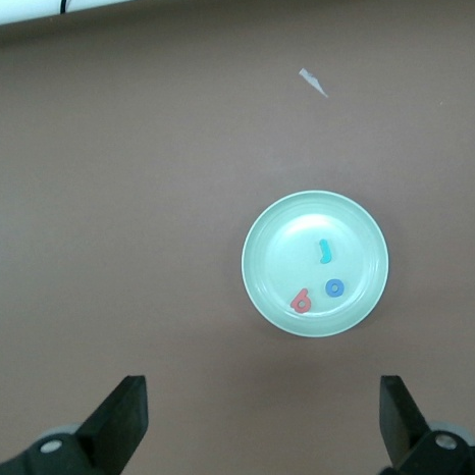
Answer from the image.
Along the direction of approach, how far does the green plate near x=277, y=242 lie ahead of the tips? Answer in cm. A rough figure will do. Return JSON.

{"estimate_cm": 39}

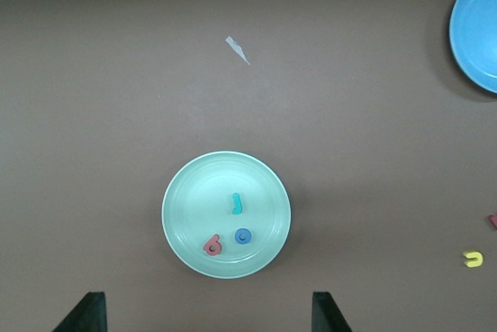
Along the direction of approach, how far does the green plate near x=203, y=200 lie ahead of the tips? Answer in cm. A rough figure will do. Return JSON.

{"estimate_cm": 39}

